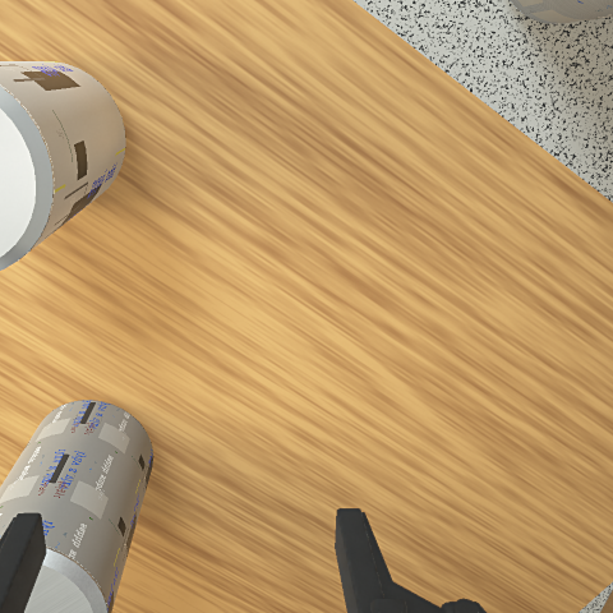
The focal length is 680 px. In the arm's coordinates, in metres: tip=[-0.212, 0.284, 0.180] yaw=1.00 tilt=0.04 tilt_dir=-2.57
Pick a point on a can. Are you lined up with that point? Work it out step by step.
Can: at (77, 506)
Where the gripper would land: (229, 289)
Error right in the picture ≈ -0.059 m
Error up in the picture ≈ -0.065 m
Picture right, in the arm's axes = (cos(yaw), sin(yaw)) = (cos(1.00), sin(1.00)) = (0.540, 0.841)
Picture up, in the arm's axes = (-sin(yaw), cos(yaw)) = (-0.841, 0.540)
Move = error right × picture right + error up × picture up = -0.059 × (0.540, 0.841) + (-0.065) × (-0.841, 0.540) = (0.023, -0.085) m
New position = tip + move = (-0.212, 0.284) + (0.023, -0.085) = (-0.189, 0.199) m
Length of the move = √(0.023² + (-0.085)²) = 0.088 m
Lined up (within 0.02 m)? 0.088 ≥ 0.02, so no
